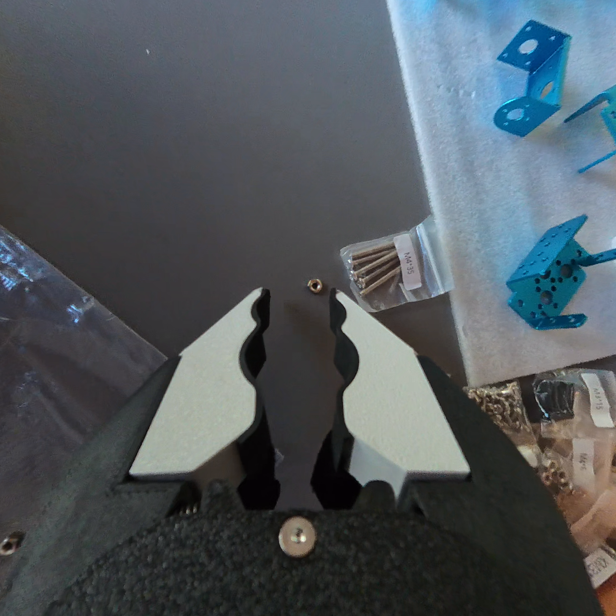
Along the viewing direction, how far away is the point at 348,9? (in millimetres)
189 mm

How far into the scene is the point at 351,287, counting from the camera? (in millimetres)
169 mm

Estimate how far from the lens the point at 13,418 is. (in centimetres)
13.6 cm

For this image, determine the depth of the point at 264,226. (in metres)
0.166 m

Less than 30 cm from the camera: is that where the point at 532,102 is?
yes

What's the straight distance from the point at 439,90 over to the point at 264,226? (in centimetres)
13.2 cm

